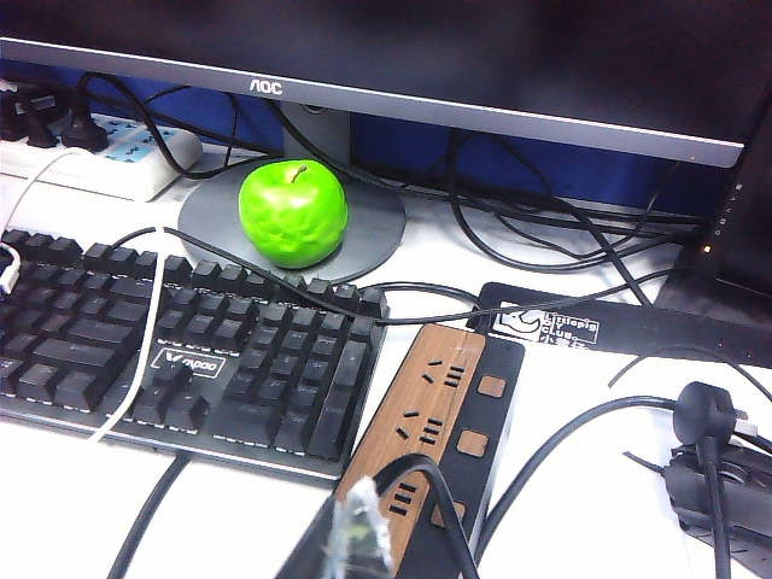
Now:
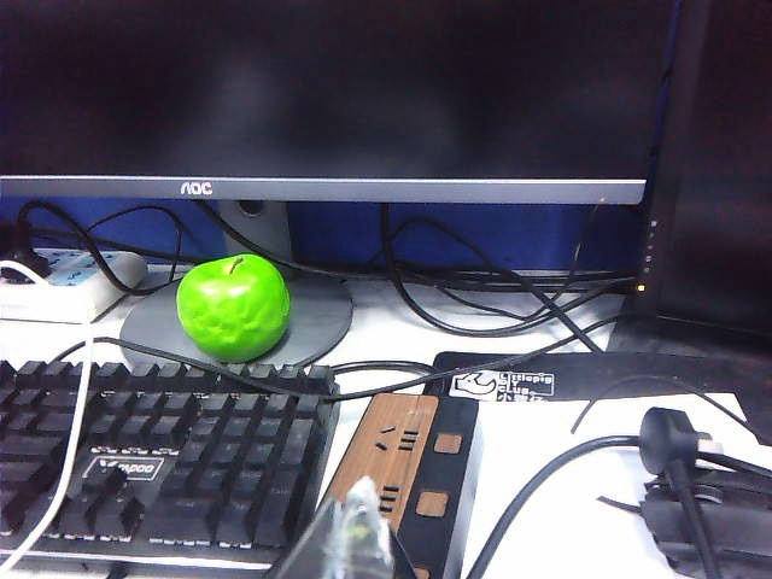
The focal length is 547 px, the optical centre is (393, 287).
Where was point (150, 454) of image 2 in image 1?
[212, 352]
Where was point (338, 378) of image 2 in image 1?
[387, 297]
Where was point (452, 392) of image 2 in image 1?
[496, 326]
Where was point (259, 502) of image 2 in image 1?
[314, 416]
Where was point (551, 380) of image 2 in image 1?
[596, 328]
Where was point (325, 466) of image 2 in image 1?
[373, 387]
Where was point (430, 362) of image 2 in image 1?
[476, 292]
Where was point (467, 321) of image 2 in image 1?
[518, 252]
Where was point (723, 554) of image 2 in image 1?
[734, 529]
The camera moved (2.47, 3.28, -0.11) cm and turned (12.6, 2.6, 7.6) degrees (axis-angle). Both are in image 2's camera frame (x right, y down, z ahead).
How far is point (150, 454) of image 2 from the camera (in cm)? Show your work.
Same point in image 1: (212, 352)
Lens distortion: small
Without the rotation = (212, 352) rotated by (-12.6, -2.6, -7.6) degrees = (192, 509)
Parallax in y = 509 - 454 = 55 px
Pixels from centre = 509 - 287 = 222 px
Depth = (focal length * move down - pixels from centre * move ahead) / parallax = (547 * 3.28 - 222 * (-0.11)) / 55 = (1794.16 - (-24.42)) / 55 = 1818.58 / 55 = 33.1 cm
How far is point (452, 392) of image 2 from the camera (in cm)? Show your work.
Same point in image 1: (496, 326)
Lens distortion: small
Without the rotation = (496, 326) rotated by (-12.6, -2.6, -7.6) degrees = (486, 437)
Parallax in y = 437 - 392 = 45 px
Pixels from centre = 437 - 287 = 150 px
Depth = (focal length * move down - pixels from centre * move ahead) / parallax = (547 * 3.28 - 150 * (-0.11)) / 45 = (1794.16 - (-16.5)) / 45 = 1810.66 / 45 = 40.2 cm
